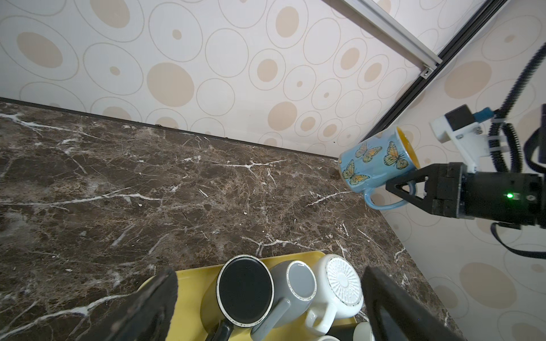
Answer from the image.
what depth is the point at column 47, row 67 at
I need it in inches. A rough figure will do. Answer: Roughly 15 inches.
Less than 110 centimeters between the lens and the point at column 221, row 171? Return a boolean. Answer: true
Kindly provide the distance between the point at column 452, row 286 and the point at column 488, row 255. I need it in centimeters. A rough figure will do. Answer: That's roughly 13 centimeters.
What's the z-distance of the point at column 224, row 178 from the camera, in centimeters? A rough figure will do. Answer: The depth is 48 centimeters.
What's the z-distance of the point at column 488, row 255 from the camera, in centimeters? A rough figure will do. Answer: Its depth is about 52 centimeters.
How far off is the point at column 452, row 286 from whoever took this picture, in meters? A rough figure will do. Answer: It's about 0.57 meters away.
